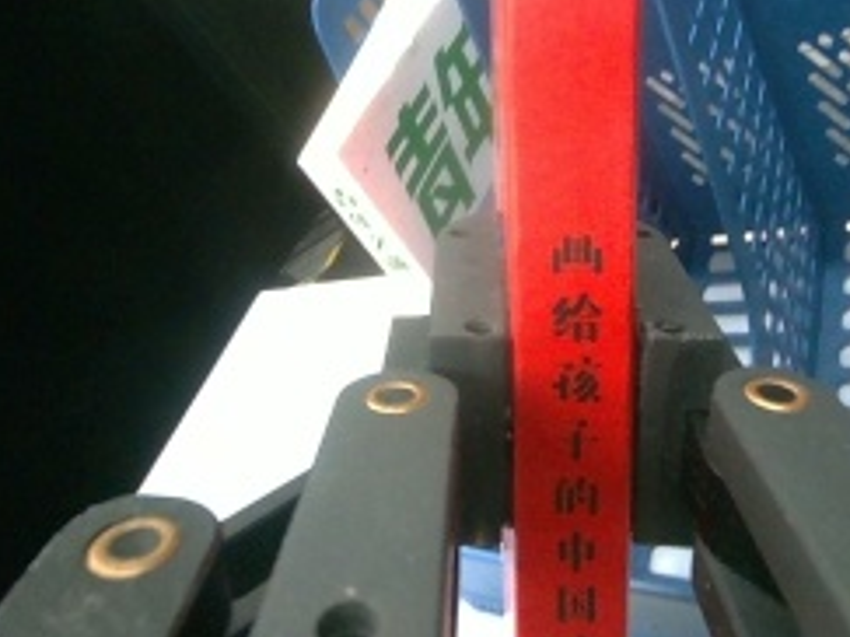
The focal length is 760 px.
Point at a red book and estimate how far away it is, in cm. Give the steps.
Position in the image: (564, 19)
Edge pixels: (508, 262), (631, 262)
Size in the image = 631 - 508 = 123 px
Real size ≈ 1.2 cm
Depth = focal length × real size / size in the image = 760 × 1.2 / 123 = 7.4 cm
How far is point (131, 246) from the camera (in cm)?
153.0
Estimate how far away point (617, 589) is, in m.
0.084
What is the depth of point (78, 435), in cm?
141.5
